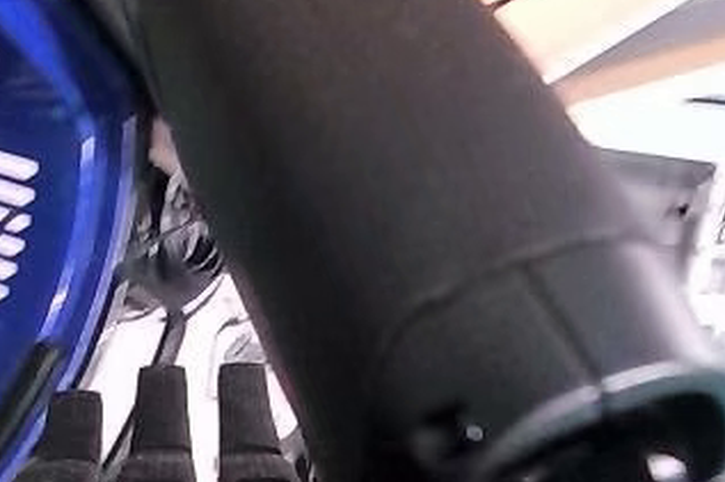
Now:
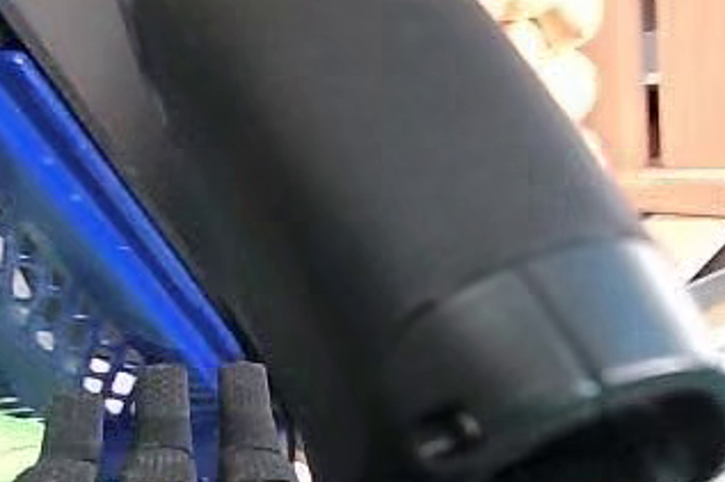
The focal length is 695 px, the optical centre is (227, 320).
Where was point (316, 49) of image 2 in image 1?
moved
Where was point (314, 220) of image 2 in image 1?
on the gripper
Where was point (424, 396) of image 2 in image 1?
on the gripper
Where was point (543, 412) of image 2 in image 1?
on the gripper
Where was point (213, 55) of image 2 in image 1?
on the gripper
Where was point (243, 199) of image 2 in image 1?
on the gripper
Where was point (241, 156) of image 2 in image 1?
on the gripper
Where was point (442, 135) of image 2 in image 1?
on the gripper
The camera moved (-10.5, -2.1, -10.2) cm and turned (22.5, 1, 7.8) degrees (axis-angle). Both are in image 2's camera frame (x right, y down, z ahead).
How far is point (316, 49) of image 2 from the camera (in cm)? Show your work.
Match in image 1: it moved, so can't triangulate
Depth ≈ 6.7 cm
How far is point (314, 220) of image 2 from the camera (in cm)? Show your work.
Match in image 1: it moves with the camera, so can't triangulate
Depth ≈ 6.3 cm
